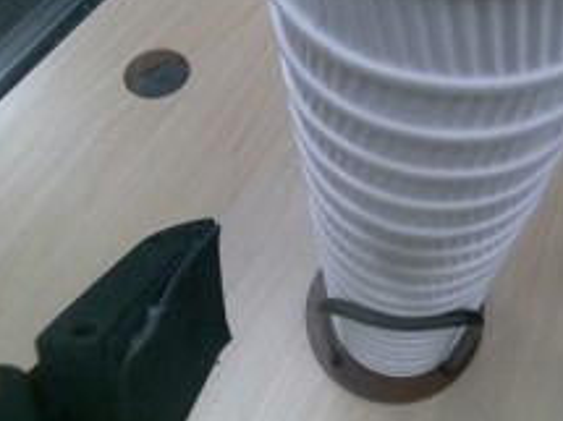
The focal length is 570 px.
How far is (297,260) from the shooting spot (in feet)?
1.223

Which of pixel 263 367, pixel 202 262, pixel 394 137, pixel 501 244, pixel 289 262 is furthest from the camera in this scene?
pixel 289 262

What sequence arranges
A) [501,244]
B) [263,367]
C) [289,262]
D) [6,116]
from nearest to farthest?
[501,244] < [263,367] < [289,262] < [6,116]

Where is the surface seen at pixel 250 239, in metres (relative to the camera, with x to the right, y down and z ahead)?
(-0.019, 0.019, 0.383)

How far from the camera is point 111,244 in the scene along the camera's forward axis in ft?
1.287

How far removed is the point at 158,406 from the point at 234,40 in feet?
1.387

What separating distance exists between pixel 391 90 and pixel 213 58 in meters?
0.377

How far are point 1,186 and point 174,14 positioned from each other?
0.189m

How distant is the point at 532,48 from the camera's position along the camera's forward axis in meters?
0.090

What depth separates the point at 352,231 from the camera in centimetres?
16.2

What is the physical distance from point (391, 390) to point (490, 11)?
26.9 centimetres

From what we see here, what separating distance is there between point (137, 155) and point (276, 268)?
0.438ft

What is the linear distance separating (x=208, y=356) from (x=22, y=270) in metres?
0.331

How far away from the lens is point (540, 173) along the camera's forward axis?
132 millimetres

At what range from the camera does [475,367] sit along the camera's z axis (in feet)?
1.068

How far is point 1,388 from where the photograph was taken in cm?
6.8

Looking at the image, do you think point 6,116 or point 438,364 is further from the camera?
point 6,116

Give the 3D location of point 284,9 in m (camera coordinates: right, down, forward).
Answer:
(0.001, -0.038, 0.108)

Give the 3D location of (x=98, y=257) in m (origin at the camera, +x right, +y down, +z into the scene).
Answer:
(-0.115, 0.030, 0.389)

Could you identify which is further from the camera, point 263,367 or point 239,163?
point 239,163

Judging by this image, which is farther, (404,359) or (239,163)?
(239,163)

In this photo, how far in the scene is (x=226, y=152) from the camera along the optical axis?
0.418 meters

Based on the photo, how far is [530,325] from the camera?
333mm
